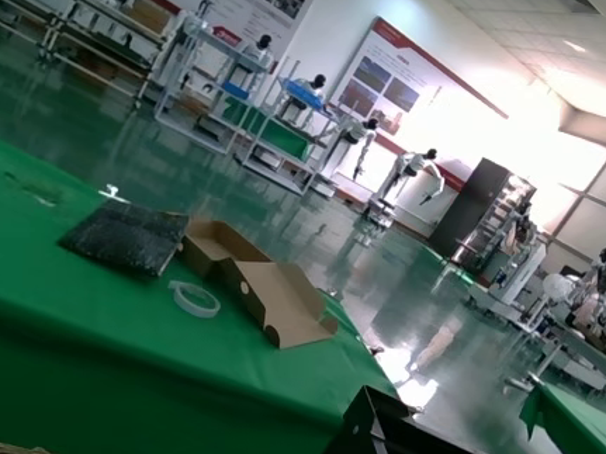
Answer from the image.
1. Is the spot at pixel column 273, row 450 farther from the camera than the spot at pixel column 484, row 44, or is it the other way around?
spot at pixel column 484, row 44
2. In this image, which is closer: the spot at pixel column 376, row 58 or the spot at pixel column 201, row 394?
spot at pixel column 201, row 394
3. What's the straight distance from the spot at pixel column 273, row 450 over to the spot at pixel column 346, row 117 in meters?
7.459
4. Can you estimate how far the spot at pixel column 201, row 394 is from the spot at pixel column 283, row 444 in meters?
0.177
